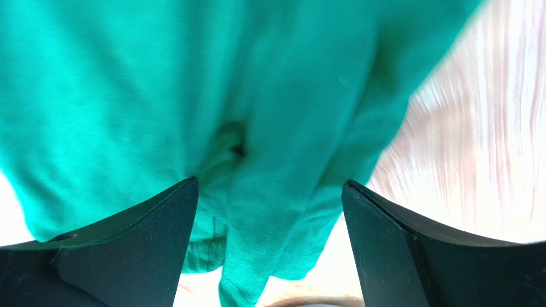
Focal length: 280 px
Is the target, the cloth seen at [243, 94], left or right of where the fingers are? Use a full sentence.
To reach the cloth seen at [243, 94], the hand has to go left.
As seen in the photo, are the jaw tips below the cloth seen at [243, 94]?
Yes.
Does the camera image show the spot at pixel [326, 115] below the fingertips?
No.
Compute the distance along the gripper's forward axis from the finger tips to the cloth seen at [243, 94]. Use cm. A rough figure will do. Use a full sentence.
To be level with the cloth seen at [243, 94], the gripper must still advance 2 centimetres.
